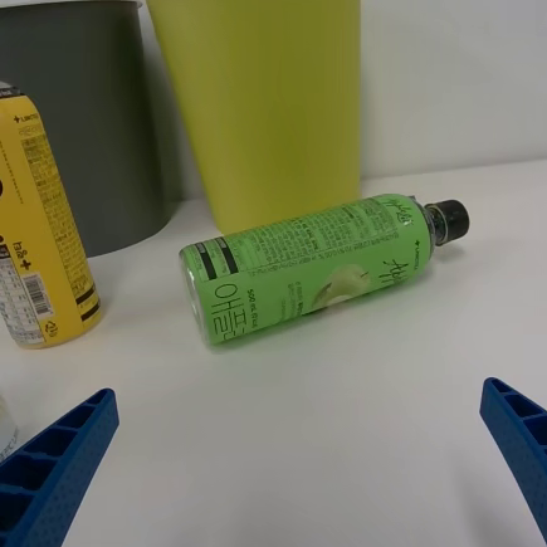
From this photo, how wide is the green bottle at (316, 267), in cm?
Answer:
around 6.1 cm
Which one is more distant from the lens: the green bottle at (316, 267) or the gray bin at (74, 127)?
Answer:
the gray bin
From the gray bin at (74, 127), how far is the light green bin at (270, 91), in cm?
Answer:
around 18.2 cm
